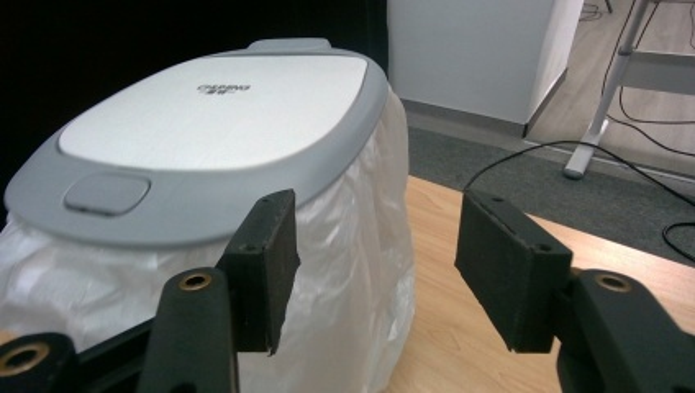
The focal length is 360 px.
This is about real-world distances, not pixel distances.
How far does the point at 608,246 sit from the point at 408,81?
1633 mm

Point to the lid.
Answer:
(213, 115)

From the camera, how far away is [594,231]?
120.8 centimetres

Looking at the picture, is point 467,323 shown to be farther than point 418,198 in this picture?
No

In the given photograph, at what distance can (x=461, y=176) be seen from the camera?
1522mm

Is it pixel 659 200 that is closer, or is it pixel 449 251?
pixel 449 251

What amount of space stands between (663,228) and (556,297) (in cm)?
152.2

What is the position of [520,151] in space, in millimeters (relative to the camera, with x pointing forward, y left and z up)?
(1599, -781, 201)

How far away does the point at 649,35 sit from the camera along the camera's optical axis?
229.0 centimetres

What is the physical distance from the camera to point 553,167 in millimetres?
1486

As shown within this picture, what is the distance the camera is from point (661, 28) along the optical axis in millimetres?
2363

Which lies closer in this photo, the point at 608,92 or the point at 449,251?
the point at 449,251

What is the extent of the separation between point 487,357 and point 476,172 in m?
1.295

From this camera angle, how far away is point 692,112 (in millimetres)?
1654

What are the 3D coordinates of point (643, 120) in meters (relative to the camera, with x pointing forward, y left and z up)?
(1.662, -1.394, 0.356)

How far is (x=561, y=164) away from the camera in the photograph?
58.98 inches

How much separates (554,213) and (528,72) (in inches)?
25.57

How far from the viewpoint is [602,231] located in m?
1.205
